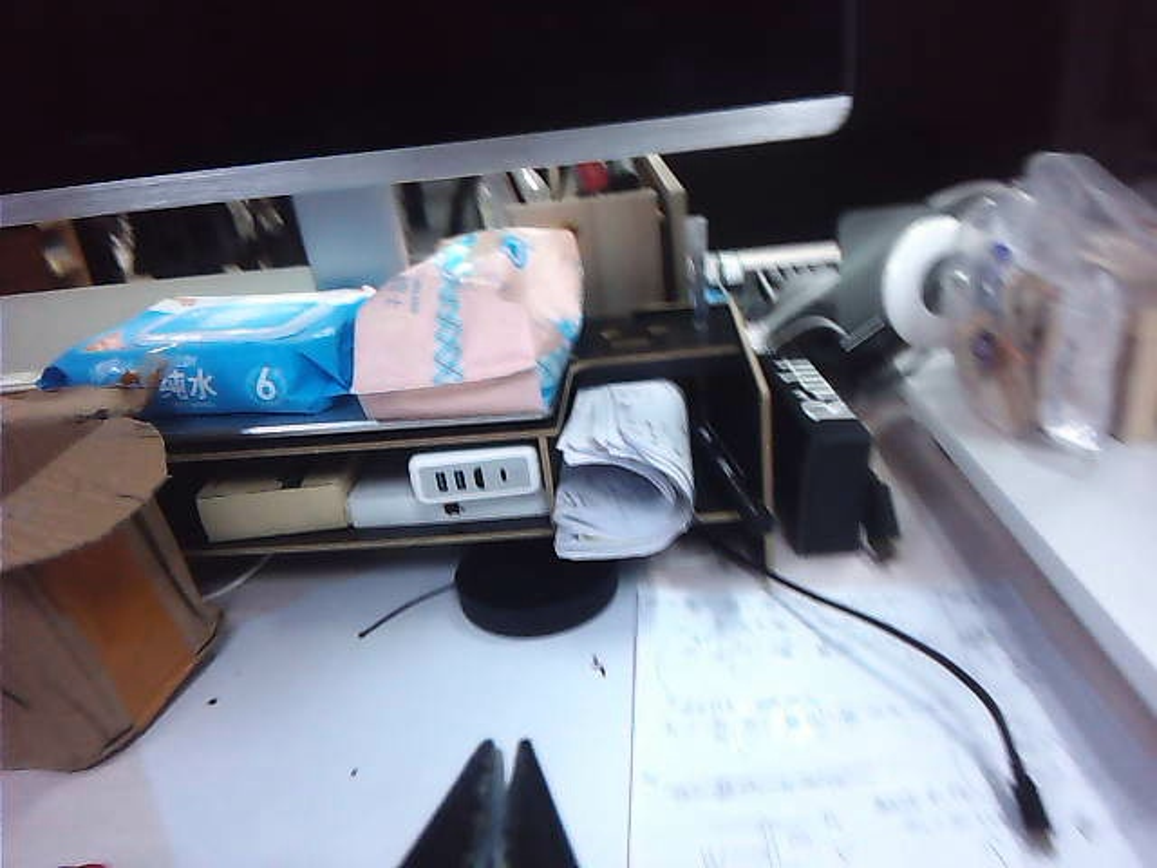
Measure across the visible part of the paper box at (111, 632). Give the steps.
Actual size ≈ 16.7 cm
Opposite edges: (111, 420), (111, 754)
Size in pixels = 754 - 420 = 334 px
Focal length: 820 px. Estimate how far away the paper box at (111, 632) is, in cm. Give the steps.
Distance = focal length * actual size / size in pixels = 820 * 16.7 / 334 = 41.0 cm
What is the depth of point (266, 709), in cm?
43.8
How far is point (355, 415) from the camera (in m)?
0.486
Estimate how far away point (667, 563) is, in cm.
52.7
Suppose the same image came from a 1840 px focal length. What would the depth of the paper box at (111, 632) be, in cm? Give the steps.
Distance = focal length * actual size / size in pixels = 1840 * 16.7 / 334 = 92.0 cm
